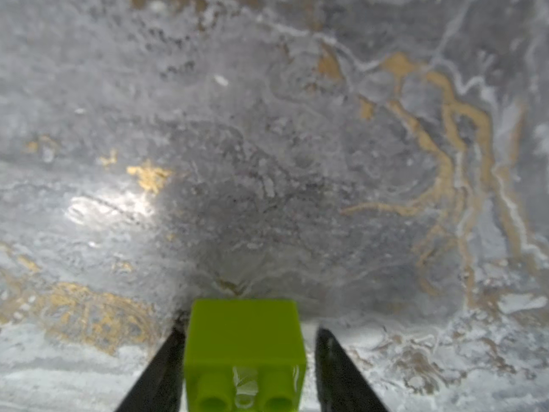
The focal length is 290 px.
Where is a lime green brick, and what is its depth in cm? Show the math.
Pixel: (246, 362)
Edge pixels: (184, 372), (304, 372)
Size in the image = 304 - 184 = 120 px
Physical size: about 3.0 cm
Distance from the camera = focal length * physical size / size in the image = 290 * 3.0 / 120 = 7.2 cm
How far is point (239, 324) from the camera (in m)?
0.075
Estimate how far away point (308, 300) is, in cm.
8.4
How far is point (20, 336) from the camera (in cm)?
8.5
